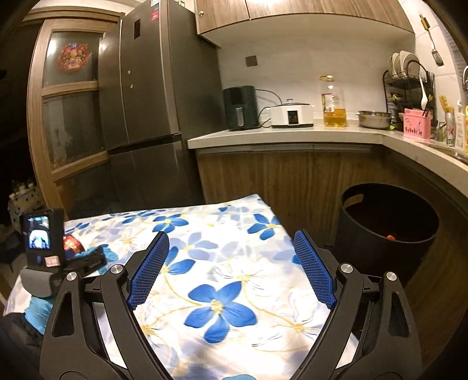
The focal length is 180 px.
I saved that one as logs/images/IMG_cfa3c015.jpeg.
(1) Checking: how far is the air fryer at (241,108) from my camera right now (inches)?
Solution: 41.3 inches
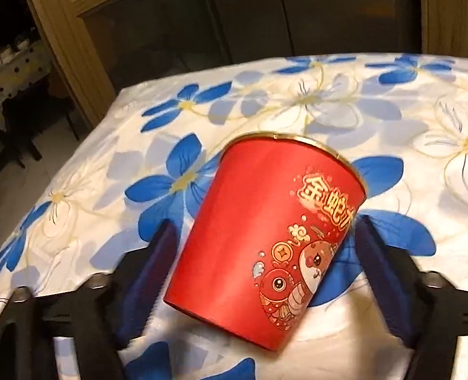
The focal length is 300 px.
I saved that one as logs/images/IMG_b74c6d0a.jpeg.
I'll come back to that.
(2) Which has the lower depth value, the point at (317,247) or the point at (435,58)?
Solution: The point at (317,247)
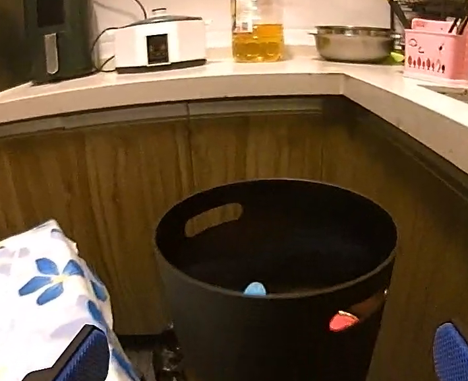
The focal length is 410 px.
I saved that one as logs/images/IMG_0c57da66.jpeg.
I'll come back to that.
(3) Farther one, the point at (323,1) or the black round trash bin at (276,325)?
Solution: The point at (323,1)
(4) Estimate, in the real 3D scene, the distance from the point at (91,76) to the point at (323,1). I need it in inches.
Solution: 31.7 inches
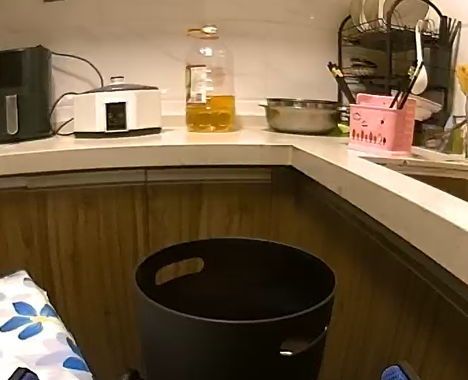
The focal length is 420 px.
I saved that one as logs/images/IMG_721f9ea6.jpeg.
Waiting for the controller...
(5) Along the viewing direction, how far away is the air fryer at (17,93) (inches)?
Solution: 44.5 inches
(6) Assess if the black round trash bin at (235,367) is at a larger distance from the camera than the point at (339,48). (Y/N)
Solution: N
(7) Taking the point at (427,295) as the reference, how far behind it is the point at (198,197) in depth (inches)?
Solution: 20.9 inches
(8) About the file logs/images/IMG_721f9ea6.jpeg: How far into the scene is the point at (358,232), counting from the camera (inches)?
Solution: 25.9 inches
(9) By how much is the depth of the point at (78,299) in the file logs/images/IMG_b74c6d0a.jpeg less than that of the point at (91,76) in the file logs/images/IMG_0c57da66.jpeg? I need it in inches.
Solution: 39.6 inches
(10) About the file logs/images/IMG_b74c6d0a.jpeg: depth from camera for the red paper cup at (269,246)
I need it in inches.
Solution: 4.0 inches
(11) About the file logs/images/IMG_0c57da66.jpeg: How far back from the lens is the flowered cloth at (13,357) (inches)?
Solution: 11.9 inches
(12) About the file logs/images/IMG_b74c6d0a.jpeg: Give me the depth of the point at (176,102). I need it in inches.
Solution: 12.3 inches
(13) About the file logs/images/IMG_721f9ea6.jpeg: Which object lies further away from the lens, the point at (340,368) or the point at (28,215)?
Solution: The point at (28,215)
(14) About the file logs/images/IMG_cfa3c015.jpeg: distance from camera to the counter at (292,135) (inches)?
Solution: 28.5 inches
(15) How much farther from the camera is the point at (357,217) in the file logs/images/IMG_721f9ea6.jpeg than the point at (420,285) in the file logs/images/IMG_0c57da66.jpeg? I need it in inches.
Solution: 5.1 inches
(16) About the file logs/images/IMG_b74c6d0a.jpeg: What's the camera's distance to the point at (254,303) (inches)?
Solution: 3.8 inches
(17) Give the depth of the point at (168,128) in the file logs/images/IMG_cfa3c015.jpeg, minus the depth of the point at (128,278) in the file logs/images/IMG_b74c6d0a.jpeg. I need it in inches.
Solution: 28.2 inches
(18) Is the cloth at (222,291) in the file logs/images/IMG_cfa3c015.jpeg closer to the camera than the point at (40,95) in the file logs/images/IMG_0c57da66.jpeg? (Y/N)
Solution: Y
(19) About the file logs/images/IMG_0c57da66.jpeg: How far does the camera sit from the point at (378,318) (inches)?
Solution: 12.7 inches
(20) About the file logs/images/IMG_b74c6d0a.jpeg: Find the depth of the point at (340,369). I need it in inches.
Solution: 4.2 inches
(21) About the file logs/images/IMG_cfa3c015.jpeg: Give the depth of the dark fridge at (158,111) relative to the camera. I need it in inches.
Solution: 30.8 inches
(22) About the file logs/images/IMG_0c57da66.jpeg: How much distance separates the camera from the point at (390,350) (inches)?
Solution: 25.7 inches
